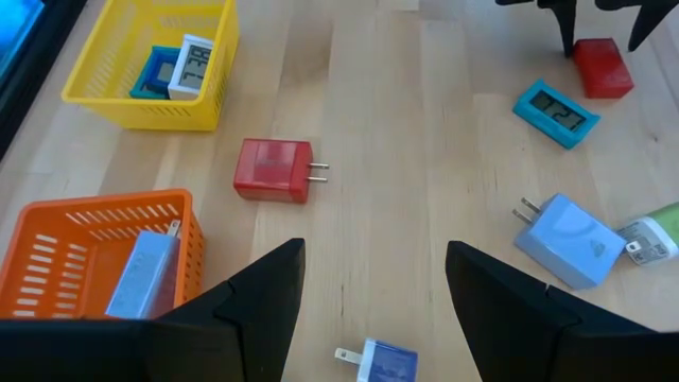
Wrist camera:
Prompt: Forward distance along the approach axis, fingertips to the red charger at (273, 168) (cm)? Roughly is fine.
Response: Approximately 16 cm.

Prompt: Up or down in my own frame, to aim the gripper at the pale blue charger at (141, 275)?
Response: For pointing at the pale blue charger at (141, 275), the required vertical shift in gripper coordinates is down.

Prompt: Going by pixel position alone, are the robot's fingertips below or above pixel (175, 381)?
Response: In the camera image, the robot's fingertips are above pixel (175, 381).

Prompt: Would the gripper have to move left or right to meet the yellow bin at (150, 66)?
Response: It's left for the yellow bin at (150, 66).

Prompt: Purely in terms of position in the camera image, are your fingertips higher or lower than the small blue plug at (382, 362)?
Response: The fingertips are higher in the camera image.

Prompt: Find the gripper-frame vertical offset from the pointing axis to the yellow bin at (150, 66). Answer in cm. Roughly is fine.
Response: For the arm to point straight at the yellow bin at (150, 66), its up/down shift in the end effector's frame is 6 cm up.

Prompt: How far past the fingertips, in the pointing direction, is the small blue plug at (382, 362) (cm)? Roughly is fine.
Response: 7 cm more.

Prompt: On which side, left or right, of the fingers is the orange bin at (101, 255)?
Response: Left, no doubt.

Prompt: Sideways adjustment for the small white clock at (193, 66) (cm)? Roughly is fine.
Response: 14 cm to the left to line up with the small white clock at (193, 66).

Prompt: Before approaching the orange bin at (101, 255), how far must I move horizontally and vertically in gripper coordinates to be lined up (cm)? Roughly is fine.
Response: To line the gripper up with the orange bin at (101, 255) in its own frame, it should move 20 cm to the left and 8 cm down.

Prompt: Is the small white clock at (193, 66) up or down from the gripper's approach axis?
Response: In the gripper frame, pointing straight at the small white clock at (193, 66) requires the gripper to move up.

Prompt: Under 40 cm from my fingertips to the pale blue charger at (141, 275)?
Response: yes

